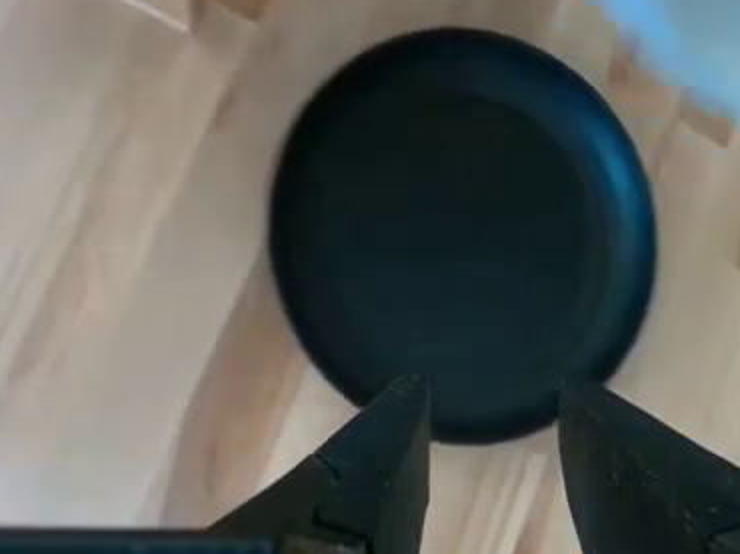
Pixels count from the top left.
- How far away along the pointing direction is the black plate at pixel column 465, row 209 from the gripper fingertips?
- 224 mm from the fingertips.
